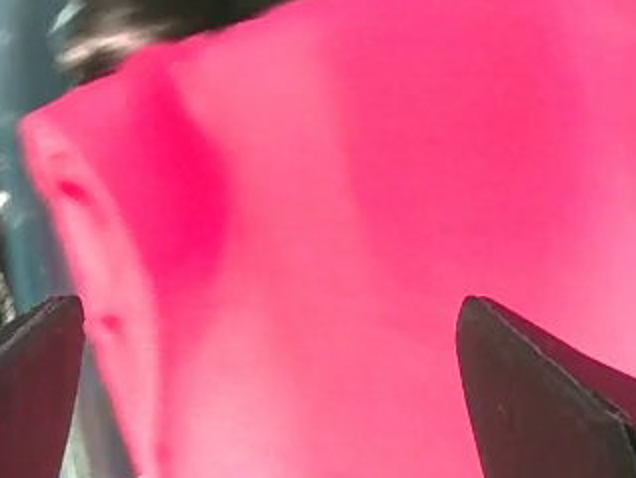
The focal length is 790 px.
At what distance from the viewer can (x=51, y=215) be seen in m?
0.288

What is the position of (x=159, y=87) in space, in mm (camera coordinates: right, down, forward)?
(-57, -54, 274)

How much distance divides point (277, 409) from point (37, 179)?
0.121 m

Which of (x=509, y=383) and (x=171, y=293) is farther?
(x=171, y=293)

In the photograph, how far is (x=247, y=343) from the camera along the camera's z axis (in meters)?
0.276

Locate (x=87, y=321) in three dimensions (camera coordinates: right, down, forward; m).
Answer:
(-0.089, 0.031, 0.298)

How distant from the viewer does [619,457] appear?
8.2cm

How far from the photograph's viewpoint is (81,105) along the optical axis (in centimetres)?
26.0

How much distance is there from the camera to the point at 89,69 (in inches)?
10.91

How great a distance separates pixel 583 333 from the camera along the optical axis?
0.259 meters

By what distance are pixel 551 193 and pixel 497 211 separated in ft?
0.059

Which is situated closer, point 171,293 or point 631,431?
point 631,431

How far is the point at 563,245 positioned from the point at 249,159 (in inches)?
4.28

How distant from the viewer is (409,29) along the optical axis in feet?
0.818

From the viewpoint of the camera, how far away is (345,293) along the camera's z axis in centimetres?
26.6

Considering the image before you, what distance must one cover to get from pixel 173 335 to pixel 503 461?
0.173m

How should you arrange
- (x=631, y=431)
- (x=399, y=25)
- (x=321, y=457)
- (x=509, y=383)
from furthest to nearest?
(x=321, y=457) > (x=399, y=25) > (x=509, y=383) > (x=631, y=431)

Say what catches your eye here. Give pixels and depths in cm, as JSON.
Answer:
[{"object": "pink trousers", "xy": [431, 229], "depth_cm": 26.3}]
